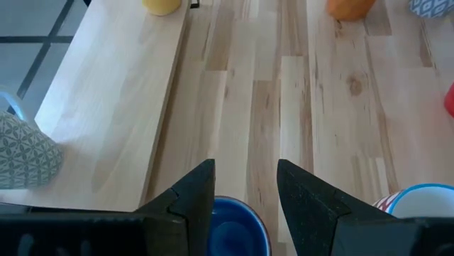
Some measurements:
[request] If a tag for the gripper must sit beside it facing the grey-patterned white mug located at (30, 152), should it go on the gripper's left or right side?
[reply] left
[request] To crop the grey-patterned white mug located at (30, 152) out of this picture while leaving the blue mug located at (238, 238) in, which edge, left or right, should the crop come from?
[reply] left
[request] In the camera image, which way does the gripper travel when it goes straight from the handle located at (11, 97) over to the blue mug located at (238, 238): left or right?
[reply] right
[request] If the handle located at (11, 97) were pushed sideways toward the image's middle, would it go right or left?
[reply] right
